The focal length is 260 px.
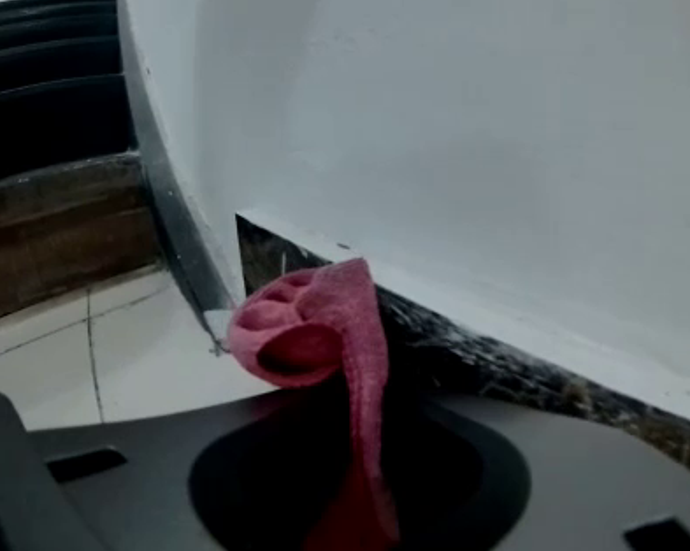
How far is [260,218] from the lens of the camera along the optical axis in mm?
165

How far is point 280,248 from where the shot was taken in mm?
148

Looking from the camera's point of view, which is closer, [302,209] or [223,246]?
[302,209]

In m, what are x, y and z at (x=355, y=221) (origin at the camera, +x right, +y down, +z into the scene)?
(0.005, -0.024, 0.116)

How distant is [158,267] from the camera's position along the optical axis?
331 millimetres

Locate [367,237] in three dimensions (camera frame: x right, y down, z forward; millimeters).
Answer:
(10, -16, 114)

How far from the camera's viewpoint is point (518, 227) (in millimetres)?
69

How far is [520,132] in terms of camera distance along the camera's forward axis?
58 millimetres

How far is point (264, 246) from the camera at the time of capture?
16.0cm

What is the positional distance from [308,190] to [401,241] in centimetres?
6.0

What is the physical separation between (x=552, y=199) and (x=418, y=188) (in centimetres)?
4.4

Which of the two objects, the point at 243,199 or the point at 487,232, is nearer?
the point at 487,232

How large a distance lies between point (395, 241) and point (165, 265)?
34.7 cm

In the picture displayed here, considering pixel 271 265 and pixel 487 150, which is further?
pixel 271 265

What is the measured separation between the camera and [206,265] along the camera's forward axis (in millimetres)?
250

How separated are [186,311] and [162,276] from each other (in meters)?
0.093

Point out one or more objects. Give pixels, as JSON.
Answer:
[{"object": "baseboard", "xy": [539, 374]}, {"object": "cloth", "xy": [323, 329]}]

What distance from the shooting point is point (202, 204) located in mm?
251
